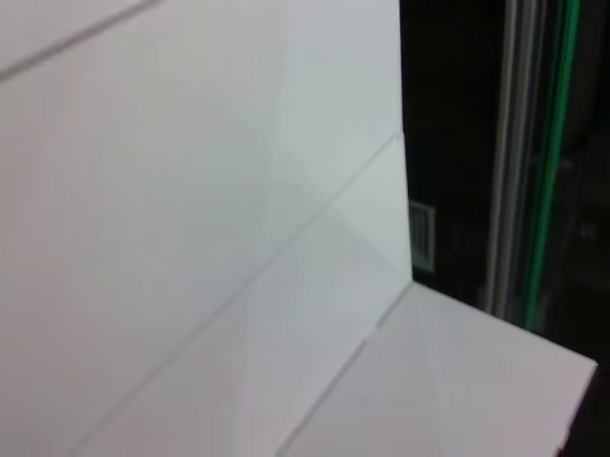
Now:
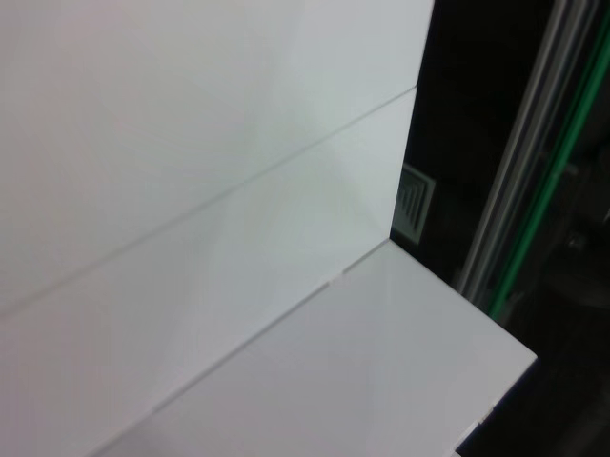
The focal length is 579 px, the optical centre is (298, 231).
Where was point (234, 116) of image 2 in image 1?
[238, 205]
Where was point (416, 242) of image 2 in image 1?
[432, 270]
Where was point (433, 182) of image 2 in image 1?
[432, 209]
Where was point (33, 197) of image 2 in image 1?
[60, 340]
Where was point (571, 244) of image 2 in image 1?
[585, 235]
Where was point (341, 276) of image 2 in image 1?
[375, 330]
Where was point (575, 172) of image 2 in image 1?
[569, 165]
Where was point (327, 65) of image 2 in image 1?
[313, 132]
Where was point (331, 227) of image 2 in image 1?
[353, 284]
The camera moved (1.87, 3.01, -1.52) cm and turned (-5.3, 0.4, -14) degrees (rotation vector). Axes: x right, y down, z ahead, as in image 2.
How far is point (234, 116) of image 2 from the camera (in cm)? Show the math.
Match in image 1: (238, 205)
Lens distortion: small
With the camera's turn undone = (238, 205) rotated by (5.3, -0.4, 14) degrees = (248, 137)
Parallax in y = 137 - 116 = 21 px
Pixels from centre = 137 - 231 = -94 px
Depth = (focal length * move down - pixels from centre * move ahead) / parallax = (579 * 3.01 - (-94) * (-1.52)) / 21 = (1742.79 - 142.88) / 21 = 1599.91 / 21 = 76.2 cm
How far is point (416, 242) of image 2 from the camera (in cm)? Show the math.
Match in image 1: (432, 270)
Lens distortion: small
With the camera's turn undone = (432, 270) rotated by (5.3, -0.4, 14) degrees = (420, 247)
Parallax in y = 247 - 242 = 5 px, too small to triangulate
Depth ≈ 335.8 cm
